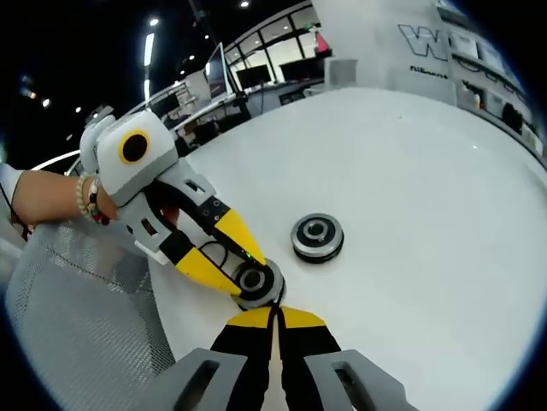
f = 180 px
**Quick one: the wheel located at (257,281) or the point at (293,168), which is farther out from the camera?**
The point at (293,168).

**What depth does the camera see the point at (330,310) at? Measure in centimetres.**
Roughly 11 cm.

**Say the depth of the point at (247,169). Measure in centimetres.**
Roughly 30 cm.

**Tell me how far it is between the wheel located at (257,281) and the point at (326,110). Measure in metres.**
Roughly 0.54 m.

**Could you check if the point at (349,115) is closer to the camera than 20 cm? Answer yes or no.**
No.

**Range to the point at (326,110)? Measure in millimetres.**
Roughly 465 mm.

